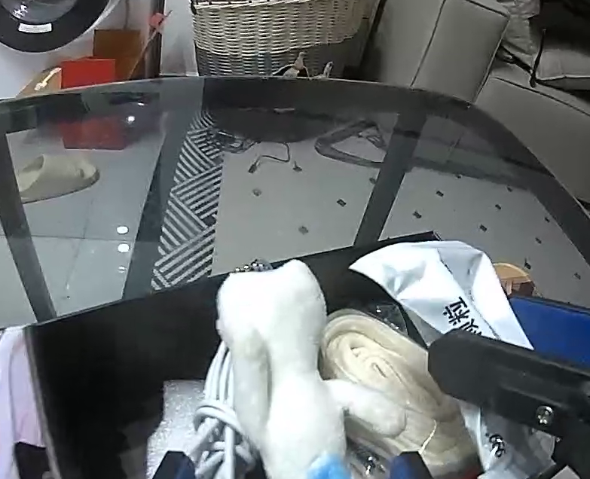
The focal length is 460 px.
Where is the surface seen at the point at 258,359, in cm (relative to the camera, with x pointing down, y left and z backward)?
(3.7, 1.1, -13.9)

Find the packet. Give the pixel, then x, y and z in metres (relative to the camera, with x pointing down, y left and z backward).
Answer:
(447, 294), at (0.015, -0.044, -0.128)

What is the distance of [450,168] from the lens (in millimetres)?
450

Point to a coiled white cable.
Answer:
(214,437)

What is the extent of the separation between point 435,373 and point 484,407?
0.060ft

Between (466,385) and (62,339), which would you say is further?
(62,339)

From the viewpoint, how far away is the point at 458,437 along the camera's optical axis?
0.148 meters

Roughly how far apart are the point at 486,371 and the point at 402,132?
0.405 meters

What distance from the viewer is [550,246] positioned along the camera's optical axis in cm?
39.5

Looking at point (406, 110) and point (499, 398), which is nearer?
point (499, 398)

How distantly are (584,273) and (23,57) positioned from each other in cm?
136.8

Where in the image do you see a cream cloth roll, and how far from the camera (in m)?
[395, 369], 0.166 m

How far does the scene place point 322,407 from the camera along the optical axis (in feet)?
0.457

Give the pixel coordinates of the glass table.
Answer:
(267, 173)

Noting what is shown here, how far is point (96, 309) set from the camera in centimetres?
14.3

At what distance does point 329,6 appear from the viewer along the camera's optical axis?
96.0 cm

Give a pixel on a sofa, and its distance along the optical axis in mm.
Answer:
(554, 120), 1127 mm

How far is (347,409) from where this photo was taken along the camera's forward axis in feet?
0.474

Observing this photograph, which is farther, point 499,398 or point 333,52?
point 333,52

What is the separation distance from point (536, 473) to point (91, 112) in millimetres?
437

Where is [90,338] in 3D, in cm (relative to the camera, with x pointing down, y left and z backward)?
(3.2, 7.1, -14.7)

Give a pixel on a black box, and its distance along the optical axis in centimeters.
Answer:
(86,384), 15.4 centimeters

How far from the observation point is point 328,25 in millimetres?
1002
